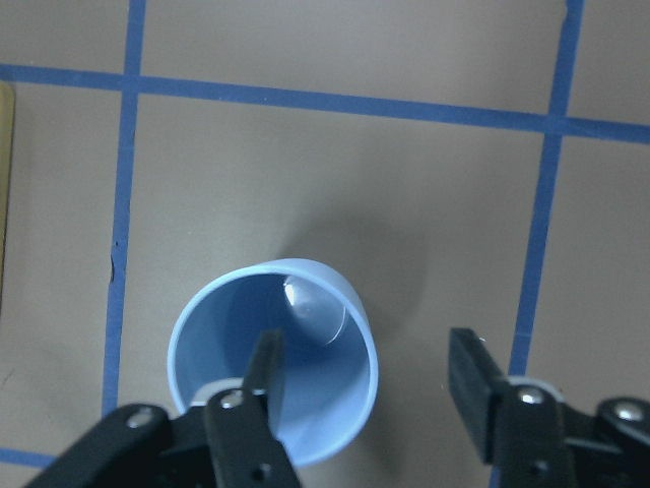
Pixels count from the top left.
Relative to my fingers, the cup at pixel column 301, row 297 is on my left.
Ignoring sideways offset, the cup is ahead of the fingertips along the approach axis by 122 millimetres.
